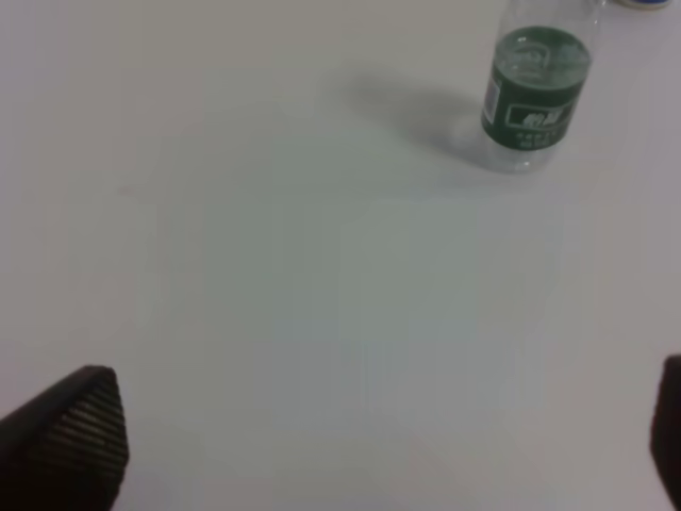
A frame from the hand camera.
Q: I'd like the distance from the camera to the spot at (430, 19). Report lengths in cm. No need to be exact. Number only.
A: 53
Q: Quick one: the spot at (292, 104) nearer the lens than the spot at (571, 44)?
A: No
Q: For this photo, is the spot at (305, 471) or the spot at (612, 92) closer to the camera?
A: spot at (305, 471)
Q: What's the distance from my viewpoint to the spot at (334, 93), in cm? No need to be exact. Number only.
A: 48
